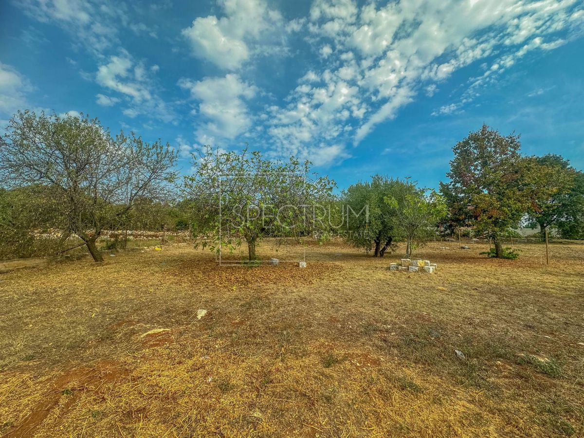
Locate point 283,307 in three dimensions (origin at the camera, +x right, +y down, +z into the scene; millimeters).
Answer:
(-169, 1869, 4754)

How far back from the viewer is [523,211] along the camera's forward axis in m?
11.1

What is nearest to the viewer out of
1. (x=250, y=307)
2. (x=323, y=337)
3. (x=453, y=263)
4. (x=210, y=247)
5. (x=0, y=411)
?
(x=0, y=411)

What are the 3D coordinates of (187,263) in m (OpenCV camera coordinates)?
(-4.51, 1.90, 9.77)

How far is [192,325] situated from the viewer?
3908 mm

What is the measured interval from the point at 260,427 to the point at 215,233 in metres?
5.91

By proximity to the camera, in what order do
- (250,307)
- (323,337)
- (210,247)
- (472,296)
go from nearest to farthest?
(323,337), (250,307), (472,296), (210,247)

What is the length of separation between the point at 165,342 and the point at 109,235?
12589 millimetres

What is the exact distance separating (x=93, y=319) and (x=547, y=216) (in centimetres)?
3328

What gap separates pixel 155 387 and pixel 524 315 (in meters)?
6.34

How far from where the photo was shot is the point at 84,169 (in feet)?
25.8

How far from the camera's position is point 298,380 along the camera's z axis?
8.15ft

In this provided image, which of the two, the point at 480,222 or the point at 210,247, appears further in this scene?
the point at 480,222

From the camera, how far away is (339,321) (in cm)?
409

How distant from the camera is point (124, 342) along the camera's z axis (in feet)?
10.9

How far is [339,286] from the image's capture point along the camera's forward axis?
6516 mm

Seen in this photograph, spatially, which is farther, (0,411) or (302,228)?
(302,228)

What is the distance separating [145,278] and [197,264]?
8.05 feet

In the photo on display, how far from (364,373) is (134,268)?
9016mm

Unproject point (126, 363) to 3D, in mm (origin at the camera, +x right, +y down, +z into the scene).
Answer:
(-2044, 1785, 2795)

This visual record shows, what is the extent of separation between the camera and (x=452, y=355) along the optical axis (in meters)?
3.04

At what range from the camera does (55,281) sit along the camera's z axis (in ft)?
22.0

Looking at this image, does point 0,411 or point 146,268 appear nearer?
point 0,411
